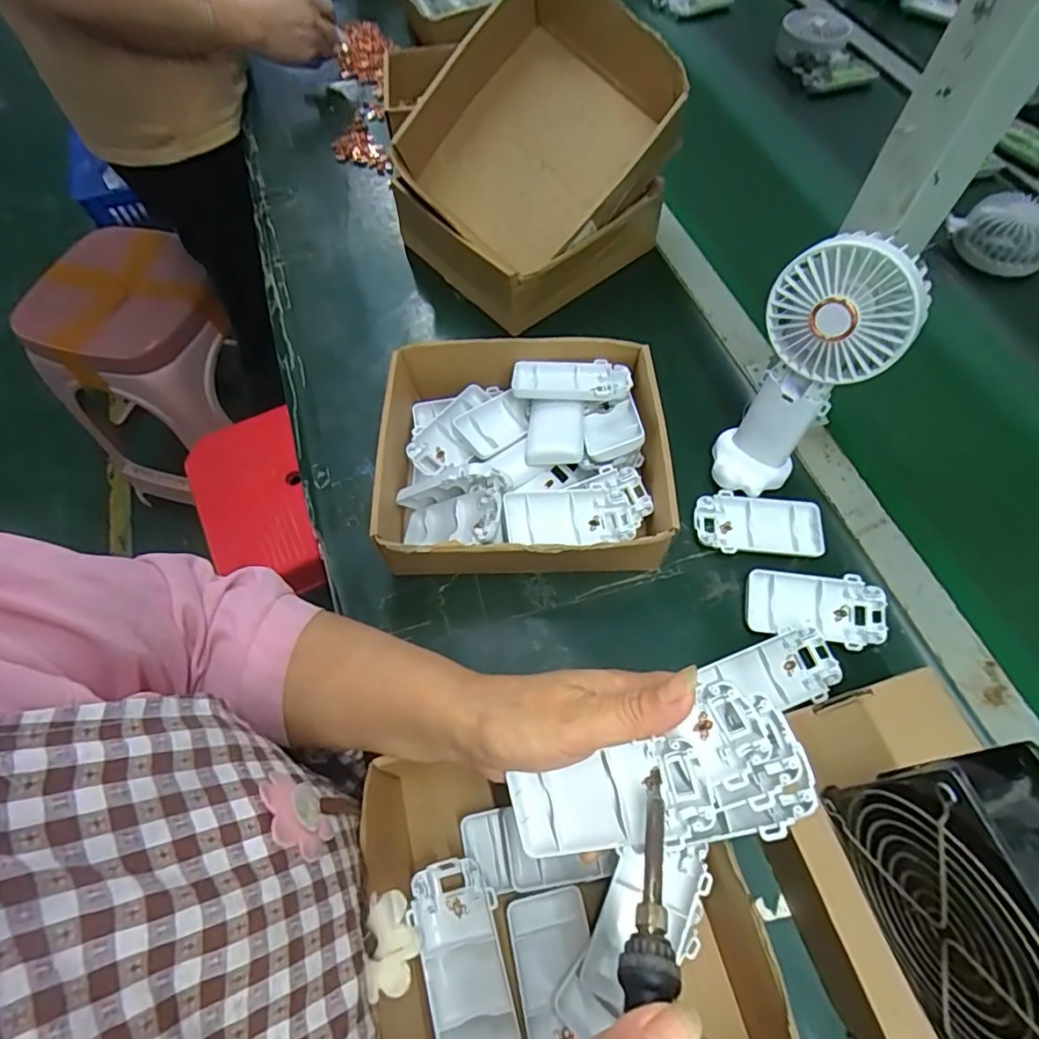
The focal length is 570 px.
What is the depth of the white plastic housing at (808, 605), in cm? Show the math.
Edges: (744, 607), (886, 614)
Actual span: about 10.3 cm
Span in pixels = sqrt((886 - 744)^2 + (614 - 607)^2) = 142 px
Depth = focal length * actual span / span in pixels = 570 * 10.3 / 142 = 41.3 cm
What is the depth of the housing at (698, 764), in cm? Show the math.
Edges: (507, 779), (807, 756)
Actual span: about 14.3 cm
Span in pixels = sqrt((807 - 507)^2 + (779 - 756)^2) = 301 px
Depth = focal length * actual span / span in pixels = 570 * 14.3 / 301 = 27.1 cm
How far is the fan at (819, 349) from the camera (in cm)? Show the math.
Edges: (918, 256), (713, 479)
Actual span: about 21.2 cm
Span in pixels = sqrt((918 - 713)^2 + (479 - 256)^2) = 303 px
Depth = focal length * actual span / span in pixels = 570 * 21.2 / 303 = 39.9 cm
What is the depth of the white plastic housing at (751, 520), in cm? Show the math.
Edges: (693, 519), (824, 536)
Actual span: about 10.3 cm
Span in pixels = sqrt((824 - 693)^2 + (536 - 519)^2) = 132 px
Depth = focal length * actual span / span in pixels = 570 * 10.3 / 132 = 44.5 cm
